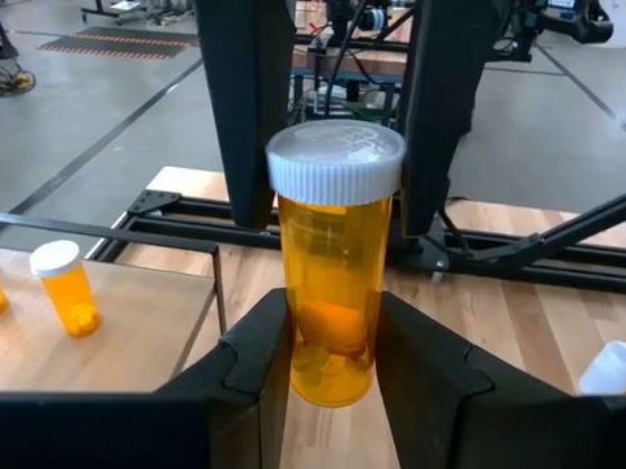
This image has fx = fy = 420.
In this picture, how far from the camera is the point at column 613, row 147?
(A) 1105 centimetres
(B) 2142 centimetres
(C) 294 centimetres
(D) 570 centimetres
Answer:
(C) 294 centimetres
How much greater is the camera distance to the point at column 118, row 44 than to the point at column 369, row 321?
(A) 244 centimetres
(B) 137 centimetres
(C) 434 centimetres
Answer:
(C) 434 centimetres
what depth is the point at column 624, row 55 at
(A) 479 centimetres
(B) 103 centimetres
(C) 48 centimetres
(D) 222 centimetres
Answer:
(A) 479 centimetres
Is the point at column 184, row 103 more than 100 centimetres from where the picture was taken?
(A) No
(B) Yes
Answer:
(B) Yes
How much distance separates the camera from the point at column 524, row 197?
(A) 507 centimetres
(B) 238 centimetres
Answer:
(B) 238 centimetres
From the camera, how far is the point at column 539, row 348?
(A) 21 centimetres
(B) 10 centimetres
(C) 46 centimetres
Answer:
(C) 46 centimetres
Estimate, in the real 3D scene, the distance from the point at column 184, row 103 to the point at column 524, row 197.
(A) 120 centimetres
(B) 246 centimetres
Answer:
(B) 246 centimetres
